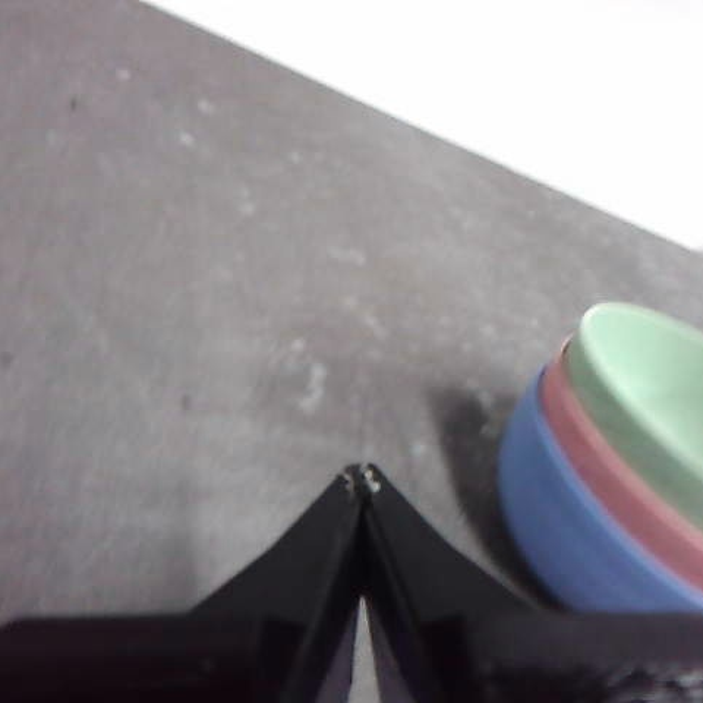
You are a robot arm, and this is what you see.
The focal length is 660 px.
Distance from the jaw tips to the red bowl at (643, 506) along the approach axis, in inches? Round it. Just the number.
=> 4
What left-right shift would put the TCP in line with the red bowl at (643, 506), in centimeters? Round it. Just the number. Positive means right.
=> 11
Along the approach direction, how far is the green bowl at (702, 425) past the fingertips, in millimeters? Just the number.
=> 217
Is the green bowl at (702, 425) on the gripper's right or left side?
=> right
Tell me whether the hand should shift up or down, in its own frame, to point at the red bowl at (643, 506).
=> down
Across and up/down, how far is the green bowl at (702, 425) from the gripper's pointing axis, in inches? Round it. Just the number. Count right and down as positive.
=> (7, 4)
